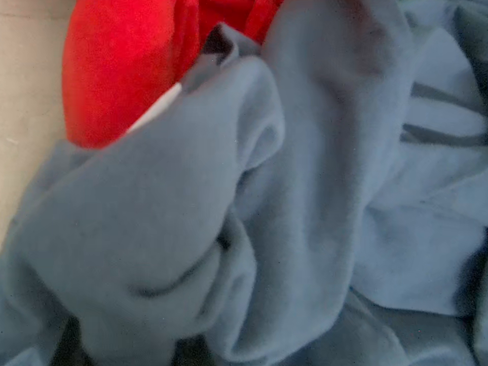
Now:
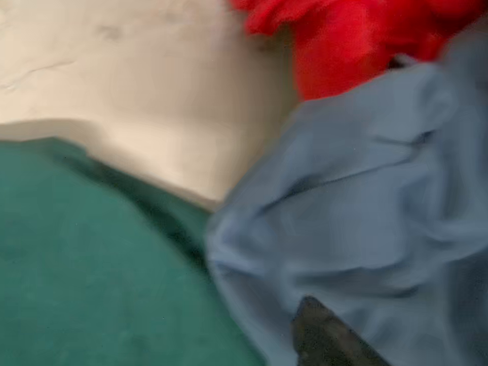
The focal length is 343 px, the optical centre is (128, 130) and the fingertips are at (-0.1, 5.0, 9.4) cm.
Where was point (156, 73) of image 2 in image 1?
out of view
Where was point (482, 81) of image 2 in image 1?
[318, 75]
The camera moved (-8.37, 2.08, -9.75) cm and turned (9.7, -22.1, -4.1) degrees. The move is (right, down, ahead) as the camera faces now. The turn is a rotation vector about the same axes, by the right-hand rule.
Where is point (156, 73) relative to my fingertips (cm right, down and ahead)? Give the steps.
In image 1: out of view, so can't triangulate
Depth by eye: about 29.4 cm
Right of the camera: about 2.4 cm
Down from the camera: about -4.6 cm
From the fingertips = (right, down, depth) - fingertips = (2.4, -4.6, 29.4) - (-0.1, 5.0, 9.4) = (2.5, -9.6, 20.0) cm
Between the fingers? no
